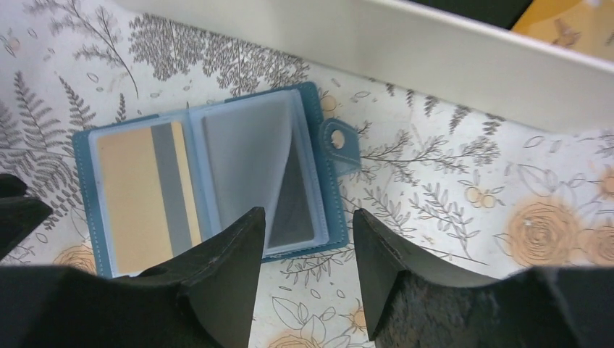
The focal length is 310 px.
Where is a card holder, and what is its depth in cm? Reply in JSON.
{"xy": [177, 168], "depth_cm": 18.9}
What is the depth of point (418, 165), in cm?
19.3
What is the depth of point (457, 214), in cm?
19.1
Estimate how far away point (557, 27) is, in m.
0.175
